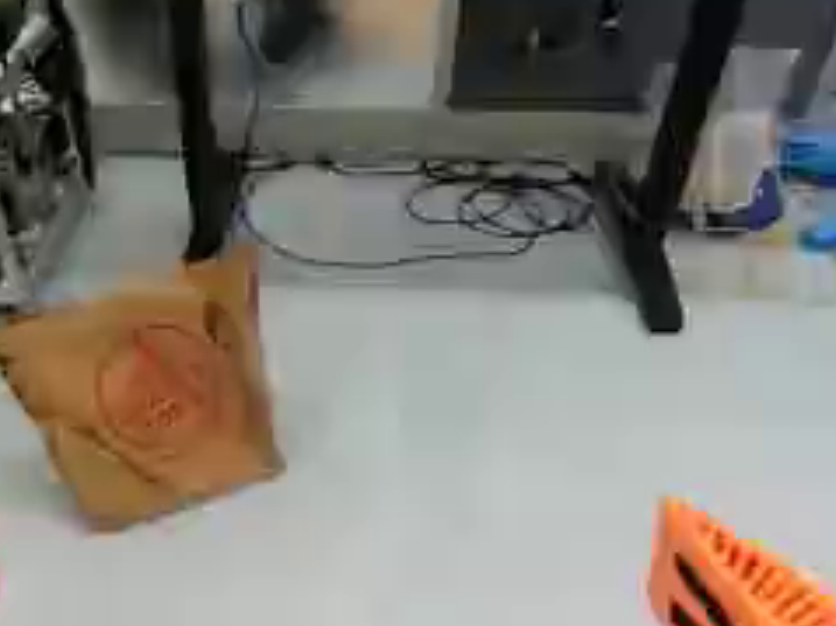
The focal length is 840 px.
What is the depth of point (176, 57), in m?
1.401
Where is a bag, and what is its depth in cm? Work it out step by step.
Pixel: (141, 393)
Opposite edges: (41, 431), (261, 361)
Apparent size = √((261 - 41)² + (431 - 361)²) = 231 px
Actual size ≈ 30.3 cm
Distance = focal length · actual size / apparent size = 840 · 30.3 / 231 = 110.2 cm
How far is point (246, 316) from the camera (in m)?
1.135
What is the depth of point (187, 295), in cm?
113.4
